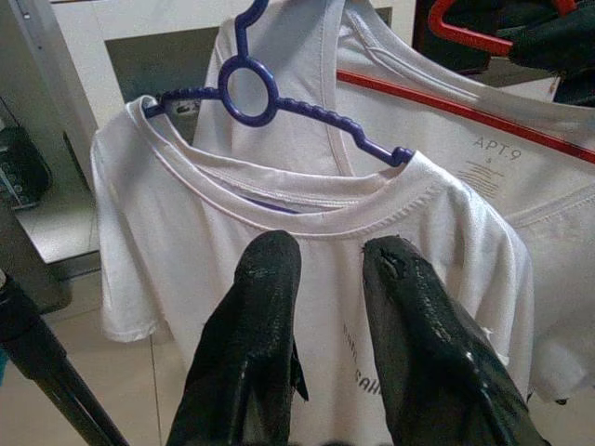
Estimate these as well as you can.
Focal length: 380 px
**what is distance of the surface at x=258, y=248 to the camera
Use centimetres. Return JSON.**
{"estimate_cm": 8.7}

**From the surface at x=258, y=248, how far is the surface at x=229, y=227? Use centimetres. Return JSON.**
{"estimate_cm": 21.1}

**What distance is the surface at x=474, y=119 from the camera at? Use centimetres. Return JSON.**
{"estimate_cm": 27.3}

